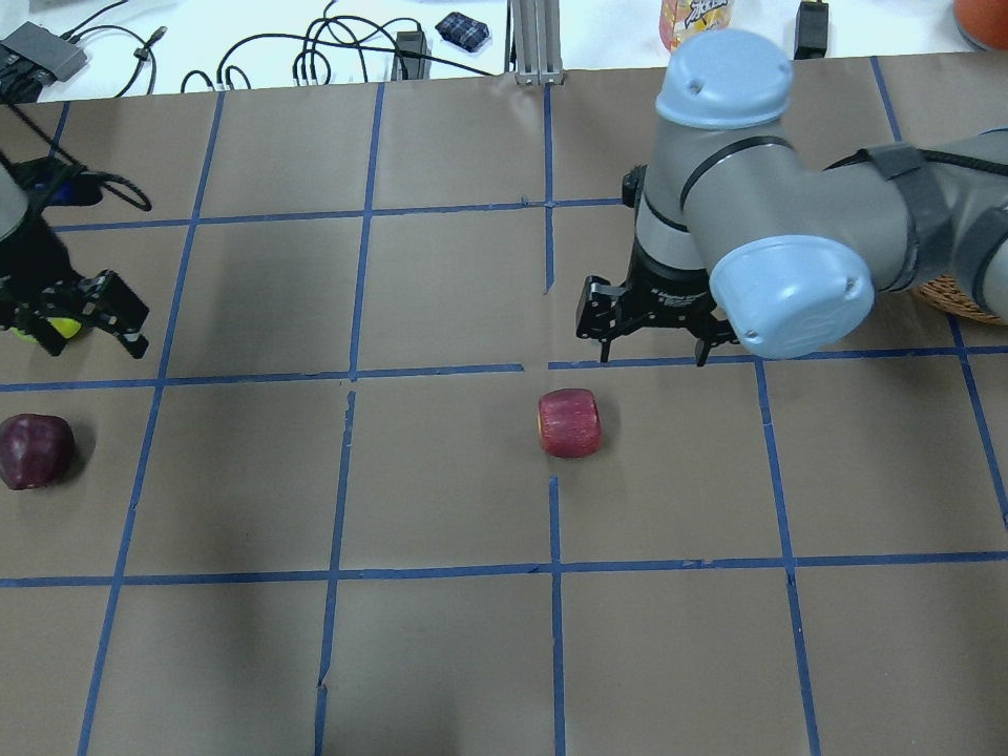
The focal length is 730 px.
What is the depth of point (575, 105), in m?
1.048
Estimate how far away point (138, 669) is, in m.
0.767
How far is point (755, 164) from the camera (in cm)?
41.4
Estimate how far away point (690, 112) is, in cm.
42.9
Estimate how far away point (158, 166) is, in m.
1.047
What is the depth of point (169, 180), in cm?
103.8
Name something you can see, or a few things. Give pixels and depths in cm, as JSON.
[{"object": "small dark blue pouch", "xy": [468, 34], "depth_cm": 120.3}, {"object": "grey usb hub", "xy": [51, 53], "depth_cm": 122.7}, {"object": "aluminium frame post", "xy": [534, 24], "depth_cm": 97.3}, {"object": "black power adapter", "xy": [811, 19], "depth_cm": 117.7}]
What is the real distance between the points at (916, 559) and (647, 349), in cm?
36.5
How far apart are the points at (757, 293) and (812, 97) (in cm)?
78.4
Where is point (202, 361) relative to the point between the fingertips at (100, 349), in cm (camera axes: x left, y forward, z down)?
-2.5, 17.1, 0.9
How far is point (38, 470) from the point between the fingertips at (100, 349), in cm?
18.5
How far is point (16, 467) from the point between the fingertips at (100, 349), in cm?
19.1
